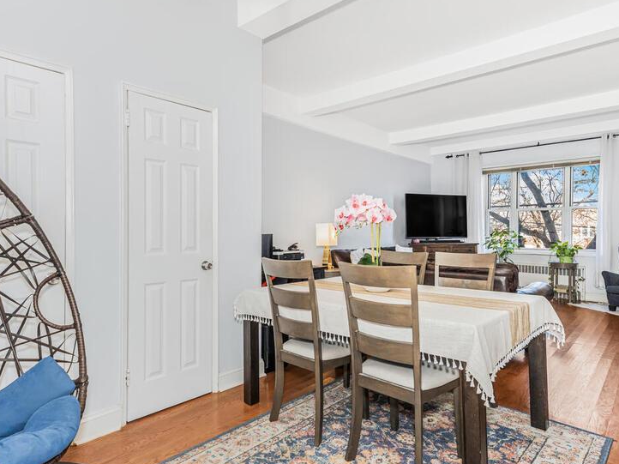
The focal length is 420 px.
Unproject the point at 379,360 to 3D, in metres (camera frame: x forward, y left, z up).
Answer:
(2.17, -0.36, -0.67)

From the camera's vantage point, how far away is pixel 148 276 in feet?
8.25

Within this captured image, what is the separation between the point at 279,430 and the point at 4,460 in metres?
1.43

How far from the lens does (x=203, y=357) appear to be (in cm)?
282

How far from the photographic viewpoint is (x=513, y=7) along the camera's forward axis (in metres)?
3.22

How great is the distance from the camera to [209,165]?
112 inches

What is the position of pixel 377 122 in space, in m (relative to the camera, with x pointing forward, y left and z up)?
(6.54, -1.05, 1.70)

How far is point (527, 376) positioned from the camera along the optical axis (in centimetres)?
329

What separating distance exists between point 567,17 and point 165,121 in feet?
10.5

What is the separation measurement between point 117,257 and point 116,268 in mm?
59

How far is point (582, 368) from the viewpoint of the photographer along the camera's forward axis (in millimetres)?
3428

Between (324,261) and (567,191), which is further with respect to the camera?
(567,191)

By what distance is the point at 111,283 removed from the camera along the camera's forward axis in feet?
7.68

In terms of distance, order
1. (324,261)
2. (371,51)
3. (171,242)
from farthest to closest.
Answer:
(324,261) > (371,51) > (171,242)

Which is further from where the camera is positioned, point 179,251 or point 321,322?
point 179,251

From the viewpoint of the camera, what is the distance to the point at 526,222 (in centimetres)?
761

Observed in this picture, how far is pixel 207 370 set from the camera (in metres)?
2.84

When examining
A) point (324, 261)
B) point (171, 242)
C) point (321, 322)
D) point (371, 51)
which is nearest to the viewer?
point (321, 322)

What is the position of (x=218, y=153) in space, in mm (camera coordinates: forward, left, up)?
(2906, 645, 546)

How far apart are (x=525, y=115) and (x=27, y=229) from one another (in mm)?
6032

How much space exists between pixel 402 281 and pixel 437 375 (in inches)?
21.2

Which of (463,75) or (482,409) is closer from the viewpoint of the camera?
(482,409)

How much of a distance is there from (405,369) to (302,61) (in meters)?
3.34
